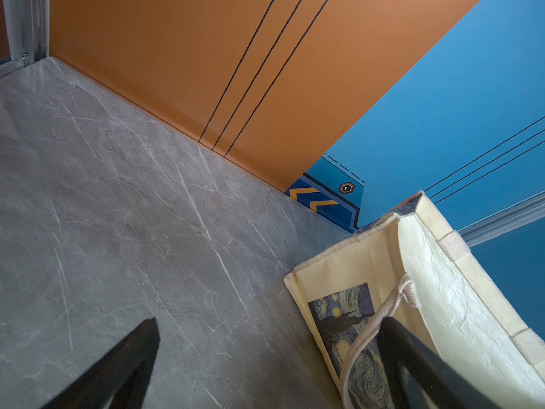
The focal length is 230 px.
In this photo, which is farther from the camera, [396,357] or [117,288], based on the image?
[117,288]

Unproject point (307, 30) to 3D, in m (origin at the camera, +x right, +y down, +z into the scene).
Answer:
(0.063, -0.296, 0.412)

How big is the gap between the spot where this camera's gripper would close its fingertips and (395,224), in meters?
0.260

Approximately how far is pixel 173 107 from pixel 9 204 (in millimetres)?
333

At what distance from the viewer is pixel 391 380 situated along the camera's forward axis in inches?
3.54

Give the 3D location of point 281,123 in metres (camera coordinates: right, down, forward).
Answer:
(0.021, -0.180, 0.537)

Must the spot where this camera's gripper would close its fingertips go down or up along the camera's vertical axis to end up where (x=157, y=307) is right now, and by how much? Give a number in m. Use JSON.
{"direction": "down", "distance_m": 0.086}

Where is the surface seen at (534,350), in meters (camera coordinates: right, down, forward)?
(0.377, 0.196, 0.335)

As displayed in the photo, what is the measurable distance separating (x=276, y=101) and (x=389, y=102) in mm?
247

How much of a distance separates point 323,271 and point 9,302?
395 millimetres

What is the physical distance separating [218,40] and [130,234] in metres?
0.360

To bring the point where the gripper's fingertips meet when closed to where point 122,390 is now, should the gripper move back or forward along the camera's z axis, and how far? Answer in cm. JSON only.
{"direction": "back", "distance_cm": 2.2}

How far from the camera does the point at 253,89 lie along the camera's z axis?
0.487 m

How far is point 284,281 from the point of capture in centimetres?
48.3

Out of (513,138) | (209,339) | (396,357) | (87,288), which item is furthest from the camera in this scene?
(513,138)

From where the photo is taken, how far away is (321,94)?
488 millimetres

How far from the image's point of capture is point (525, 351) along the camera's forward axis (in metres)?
0.337

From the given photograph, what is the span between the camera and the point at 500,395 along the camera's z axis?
34.6 cm

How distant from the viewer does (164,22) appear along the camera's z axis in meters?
0.410

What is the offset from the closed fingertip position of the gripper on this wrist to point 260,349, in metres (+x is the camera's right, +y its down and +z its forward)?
(-0.020, 0.174, 0.283)

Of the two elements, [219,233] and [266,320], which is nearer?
[266,320]

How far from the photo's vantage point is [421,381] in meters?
0.075

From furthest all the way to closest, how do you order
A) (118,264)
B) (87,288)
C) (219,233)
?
(219,233), (118,264), (87,288)

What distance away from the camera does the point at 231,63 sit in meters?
0.453

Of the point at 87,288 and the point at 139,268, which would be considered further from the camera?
the point at 139,268

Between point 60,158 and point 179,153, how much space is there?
7.79 inches

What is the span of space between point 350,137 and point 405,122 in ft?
0.398
